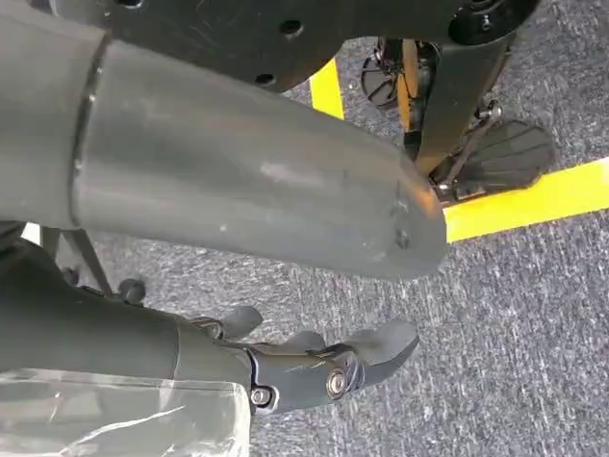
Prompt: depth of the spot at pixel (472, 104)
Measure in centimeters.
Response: ~32.1 cm

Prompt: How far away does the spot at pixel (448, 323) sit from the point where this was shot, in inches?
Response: ~20.0 in

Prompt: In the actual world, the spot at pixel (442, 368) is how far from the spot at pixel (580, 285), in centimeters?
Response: ~18.1 cm

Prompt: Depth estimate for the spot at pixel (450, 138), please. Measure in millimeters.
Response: ~376 mm

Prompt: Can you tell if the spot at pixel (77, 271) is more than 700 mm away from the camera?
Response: yep

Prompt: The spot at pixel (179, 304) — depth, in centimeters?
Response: ~77.4 cm

